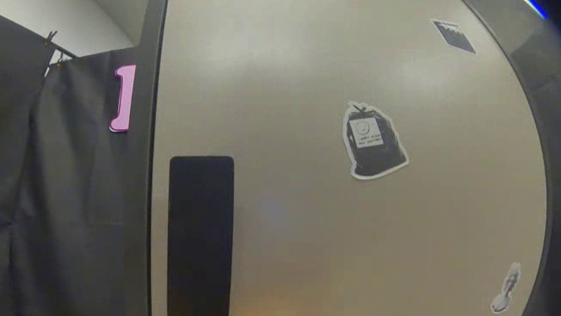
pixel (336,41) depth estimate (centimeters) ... 20
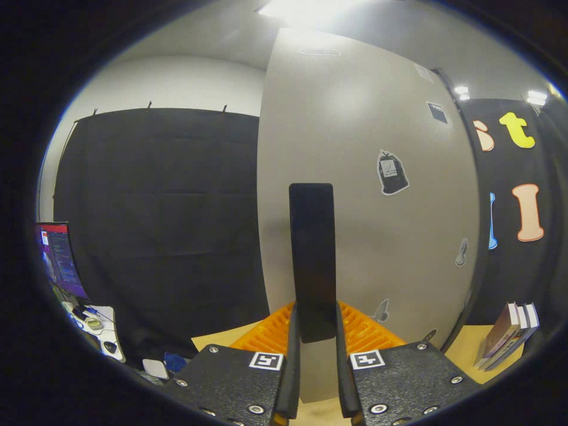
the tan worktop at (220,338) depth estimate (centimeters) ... 55
